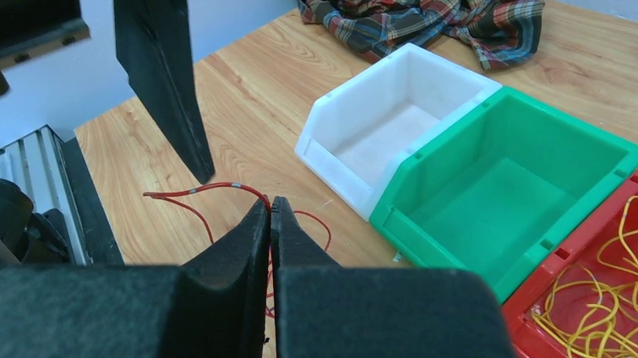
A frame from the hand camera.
[request] How long is the white bin at (x=384, y=113) please?
[reply] approx. 0.185 metres
[request] Along the viewing direction, how far away is the white bin at (x=384, y=113)?
[reply] approx. 0.459 metres
[request] what depth is the green plastic bin at (x=501, y=185) at
[reply] approx. 0.364 metres
